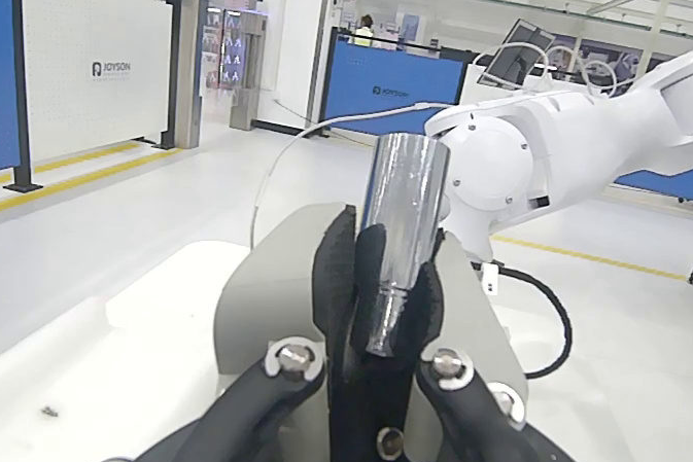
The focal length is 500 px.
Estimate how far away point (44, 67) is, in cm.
255.5
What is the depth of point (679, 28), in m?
5.439
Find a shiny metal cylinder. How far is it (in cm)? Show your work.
Position in the image: (407, 182)
Edges: (373, 353), (417, 135)
Span in the image = √((417 - 373)² + (353 - 135)²) = 222 px
Real span ≈ 5.4 cm
Distance = focal length · real span / span in the image = 500 · 5.4 / 222 = 12.2 cm
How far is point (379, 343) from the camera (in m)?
0.113
